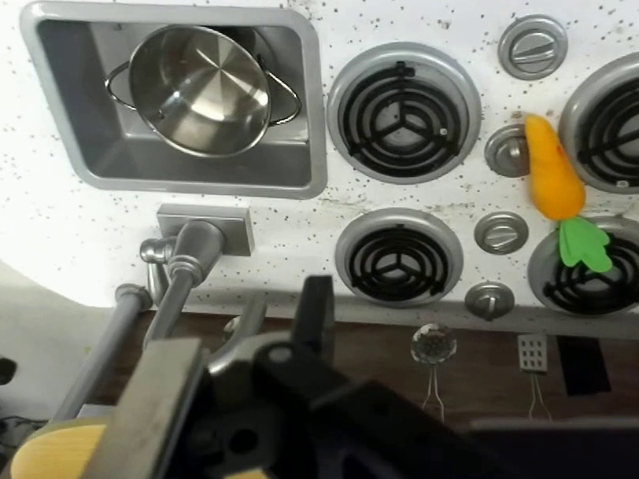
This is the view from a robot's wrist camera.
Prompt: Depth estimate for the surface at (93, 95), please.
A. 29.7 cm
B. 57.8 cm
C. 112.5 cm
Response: B. 57.8 cm

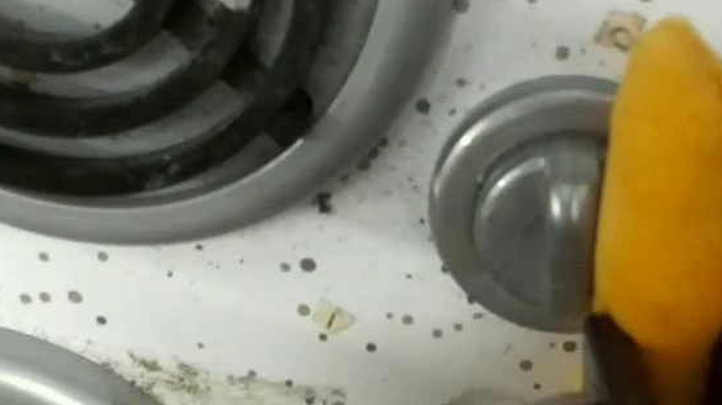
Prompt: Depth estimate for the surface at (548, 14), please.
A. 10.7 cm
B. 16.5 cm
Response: B. 16.5 cm

